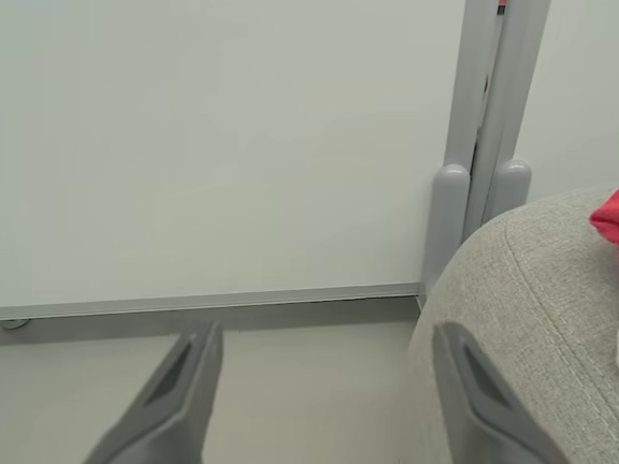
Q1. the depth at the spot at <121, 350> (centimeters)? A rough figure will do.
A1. 67 centimeters

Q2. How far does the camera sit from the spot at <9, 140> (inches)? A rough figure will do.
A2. 21 inches

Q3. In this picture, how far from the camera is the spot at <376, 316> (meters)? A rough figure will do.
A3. 0.71 meters

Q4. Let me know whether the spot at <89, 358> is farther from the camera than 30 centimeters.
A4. Yes

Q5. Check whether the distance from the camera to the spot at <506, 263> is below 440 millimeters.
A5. Yes

